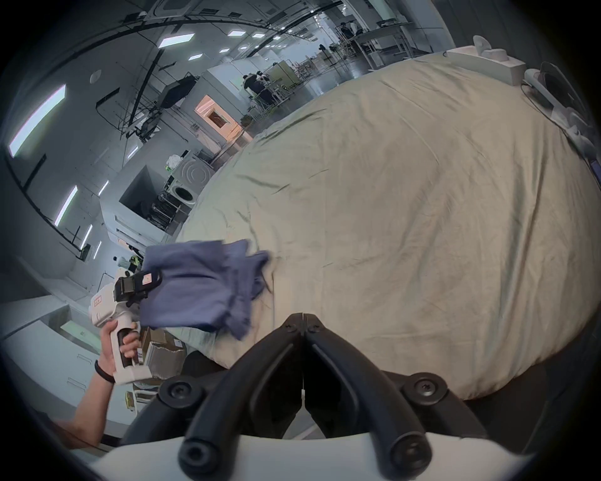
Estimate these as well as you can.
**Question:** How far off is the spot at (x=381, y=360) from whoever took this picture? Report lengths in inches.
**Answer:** Its depth is about 5.3 in.

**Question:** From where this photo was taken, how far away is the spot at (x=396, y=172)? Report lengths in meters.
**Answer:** Depth: 0.233 m.

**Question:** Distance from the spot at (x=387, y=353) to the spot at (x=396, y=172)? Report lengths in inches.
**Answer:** Roughly 9.5 in in a straight line.

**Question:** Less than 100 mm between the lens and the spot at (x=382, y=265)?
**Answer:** No

